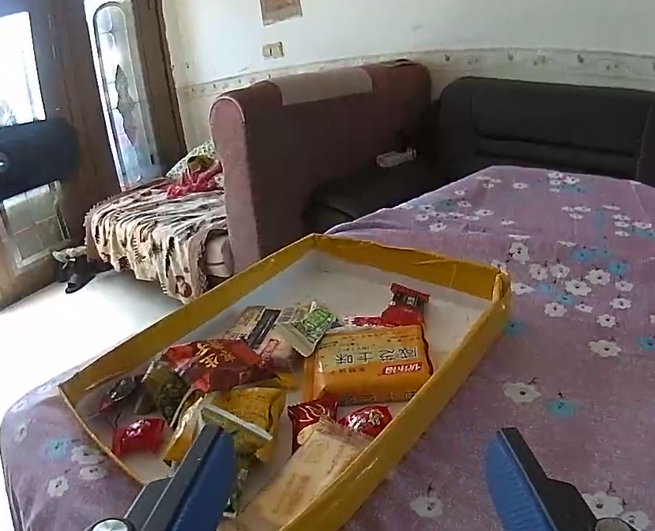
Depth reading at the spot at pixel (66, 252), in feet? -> 9.2
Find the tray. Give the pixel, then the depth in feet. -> (424, 398), 0.9 feet
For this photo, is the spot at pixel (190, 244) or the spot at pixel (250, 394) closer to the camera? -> spot at pixel (250, 394)
